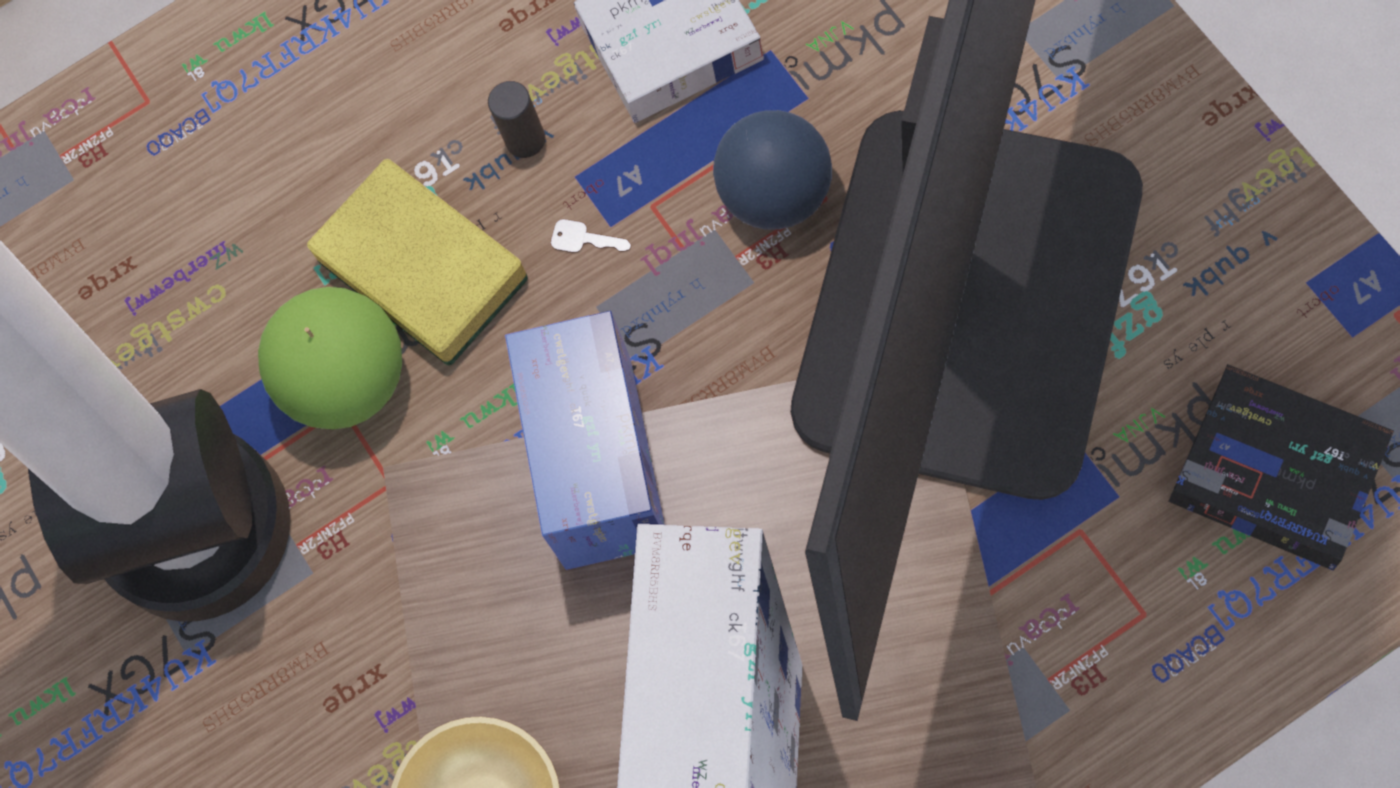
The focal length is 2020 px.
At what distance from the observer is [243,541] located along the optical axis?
1.154m

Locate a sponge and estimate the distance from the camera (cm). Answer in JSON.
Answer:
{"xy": [418, 261], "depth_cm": 120.7}

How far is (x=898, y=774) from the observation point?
1.105 meters

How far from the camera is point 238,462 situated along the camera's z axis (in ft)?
3.743

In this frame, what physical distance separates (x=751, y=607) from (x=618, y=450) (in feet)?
0.899

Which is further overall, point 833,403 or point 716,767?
point 833,403

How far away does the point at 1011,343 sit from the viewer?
1167 millimetres

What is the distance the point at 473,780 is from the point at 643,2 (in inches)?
18.91

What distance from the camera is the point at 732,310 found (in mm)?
1205

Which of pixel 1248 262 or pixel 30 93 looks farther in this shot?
pixel 30 93

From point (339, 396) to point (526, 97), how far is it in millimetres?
212

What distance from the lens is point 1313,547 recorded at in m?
1.099

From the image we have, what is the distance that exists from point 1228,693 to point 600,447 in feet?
1.207

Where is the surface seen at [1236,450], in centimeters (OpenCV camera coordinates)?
(29.7, 3.1, 112.0)

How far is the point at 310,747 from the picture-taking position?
3.763 feet

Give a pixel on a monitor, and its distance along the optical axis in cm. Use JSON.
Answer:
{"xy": [1003, 328], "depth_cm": 117.0}

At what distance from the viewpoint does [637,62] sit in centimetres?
123.2

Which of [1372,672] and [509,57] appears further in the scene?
[1372,672]

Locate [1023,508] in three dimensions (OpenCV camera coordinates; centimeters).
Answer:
(18.4, 6.5, 114.8)
